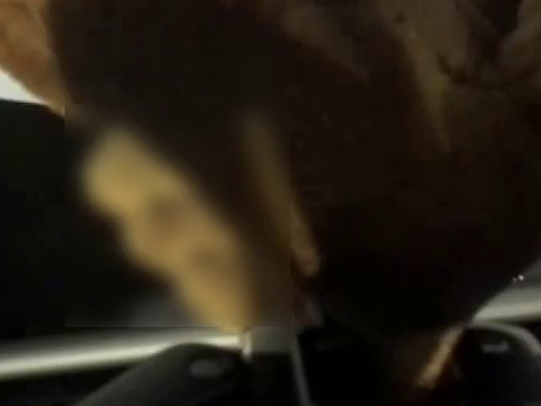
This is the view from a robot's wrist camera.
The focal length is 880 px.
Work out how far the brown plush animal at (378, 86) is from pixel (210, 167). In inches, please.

1 inch

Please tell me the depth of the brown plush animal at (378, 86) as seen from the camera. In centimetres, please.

13 centimetres

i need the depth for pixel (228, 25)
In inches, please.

5 inches

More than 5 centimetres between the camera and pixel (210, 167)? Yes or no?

Yes

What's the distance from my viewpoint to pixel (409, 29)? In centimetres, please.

12 centimetres

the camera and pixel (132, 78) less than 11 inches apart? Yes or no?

Yes

